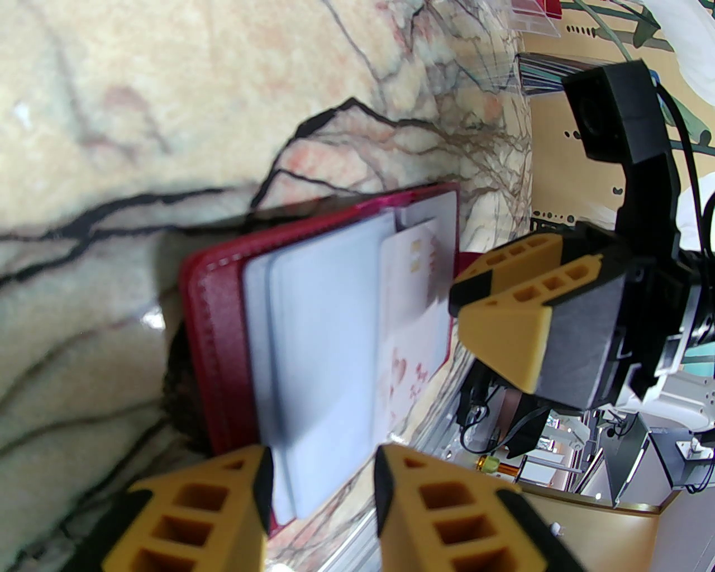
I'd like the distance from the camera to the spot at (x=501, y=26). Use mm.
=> 277 mm from the camera.
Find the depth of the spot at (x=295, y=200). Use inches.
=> Looks like 3.7 in.
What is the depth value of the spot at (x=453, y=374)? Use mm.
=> About 262 mm from the camera.
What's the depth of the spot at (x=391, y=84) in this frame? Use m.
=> Estimated at 0.121 m.
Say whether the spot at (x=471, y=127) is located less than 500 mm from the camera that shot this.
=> Yes
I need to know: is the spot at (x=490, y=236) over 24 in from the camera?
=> No
